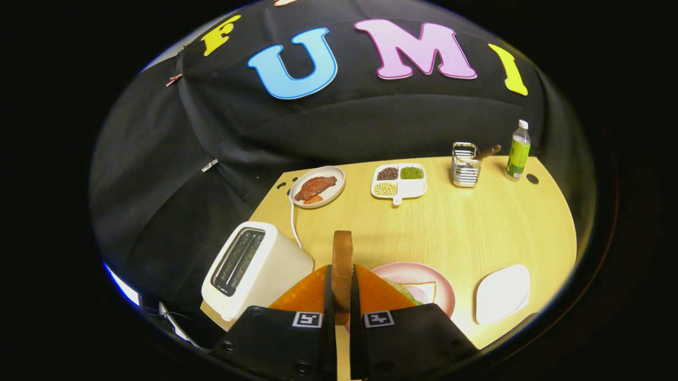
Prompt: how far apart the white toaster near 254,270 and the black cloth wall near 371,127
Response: About 0.590m

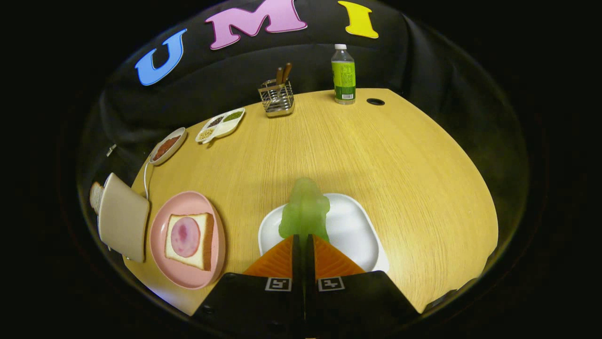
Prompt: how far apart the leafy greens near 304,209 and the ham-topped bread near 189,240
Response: About 0.186m

